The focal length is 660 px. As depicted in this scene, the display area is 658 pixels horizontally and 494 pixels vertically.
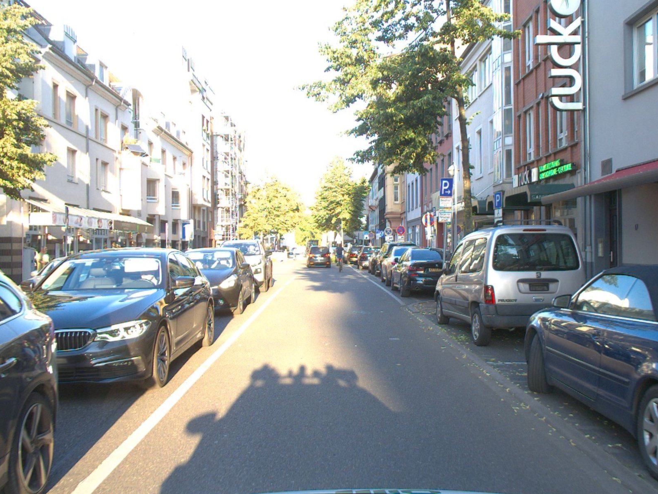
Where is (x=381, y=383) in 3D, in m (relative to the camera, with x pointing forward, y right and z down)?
(7.60, 0.60, 1.48)

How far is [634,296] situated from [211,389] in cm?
429

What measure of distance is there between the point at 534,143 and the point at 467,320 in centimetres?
1239

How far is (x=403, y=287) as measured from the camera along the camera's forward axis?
20.1 metres

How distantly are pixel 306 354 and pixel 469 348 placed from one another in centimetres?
244

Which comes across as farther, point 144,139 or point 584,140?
point 144,139

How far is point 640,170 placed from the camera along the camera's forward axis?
12196 mm

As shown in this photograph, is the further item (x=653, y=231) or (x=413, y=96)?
(x=413, y=96)

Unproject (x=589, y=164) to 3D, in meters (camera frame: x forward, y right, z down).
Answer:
(16.89, 6.73, -2.03)

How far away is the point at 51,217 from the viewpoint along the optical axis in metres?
29.7

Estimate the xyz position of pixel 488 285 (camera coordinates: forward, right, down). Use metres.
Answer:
(9.87, 2.39, 0.55)

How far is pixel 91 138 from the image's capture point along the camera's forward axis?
3759cm

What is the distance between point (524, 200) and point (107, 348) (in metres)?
16.0

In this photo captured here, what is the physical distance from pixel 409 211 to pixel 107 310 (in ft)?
160

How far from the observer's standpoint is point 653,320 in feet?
15.8

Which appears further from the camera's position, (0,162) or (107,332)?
(0,162)

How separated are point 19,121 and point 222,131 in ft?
204

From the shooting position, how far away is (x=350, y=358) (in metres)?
9.14

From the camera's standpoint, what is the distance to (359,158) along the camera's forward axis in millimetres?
17095

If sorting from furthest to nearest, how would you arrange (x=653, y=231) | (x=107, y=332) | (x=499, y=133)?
(x=499, y=133) → (x=653, y=231) → (x=107, y=332)

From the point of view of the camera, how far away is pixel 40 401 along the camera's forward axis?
159 inches

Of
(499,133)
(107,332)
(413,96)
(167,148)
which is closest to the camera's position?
(107,332)

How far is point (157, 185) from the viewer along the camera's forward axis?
50161 millimetres
